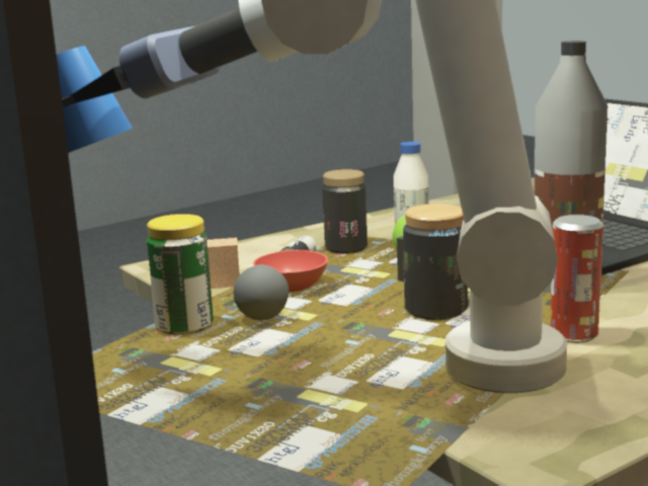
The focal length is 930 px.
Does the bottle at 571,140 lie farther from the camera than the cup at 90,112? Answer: Yep
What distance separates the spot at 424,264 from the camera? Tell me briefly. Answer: The spot at 424,264 is at a depth of 107.5 cm.
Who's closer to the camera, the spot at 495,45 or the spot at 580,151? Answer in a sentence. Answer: In this photo, of the spot at 495,45 and the spot at 580,151, the one closer to the camera is the spot at 495,45.
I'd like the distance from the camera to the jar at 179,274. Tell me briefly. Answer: The depth at the jar at 179,274 is 106.3 cm.
